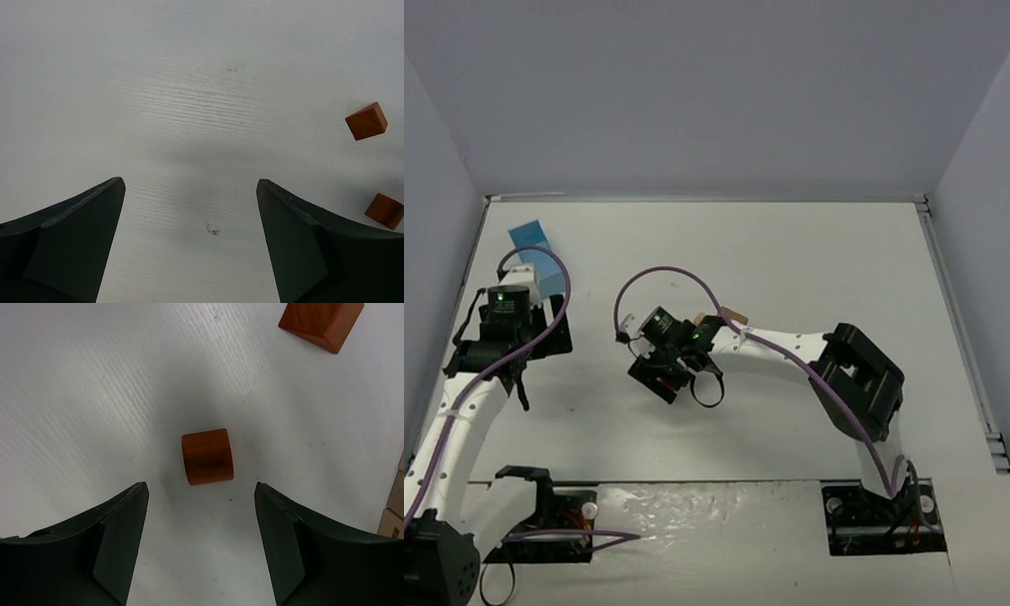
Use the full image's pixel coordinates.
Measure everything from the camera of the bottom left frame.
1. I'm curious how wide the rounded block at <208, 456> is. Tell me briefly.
It's about 29 millimetres across.
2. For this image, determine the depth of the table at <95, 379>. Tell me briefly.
Estimated at 151 millimetres.
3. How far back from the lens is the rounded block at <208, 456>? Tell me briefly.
153 millimetres from the camera.
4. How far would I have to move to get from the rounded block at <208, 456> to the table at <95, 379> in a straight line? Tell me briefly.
~84 millimetres
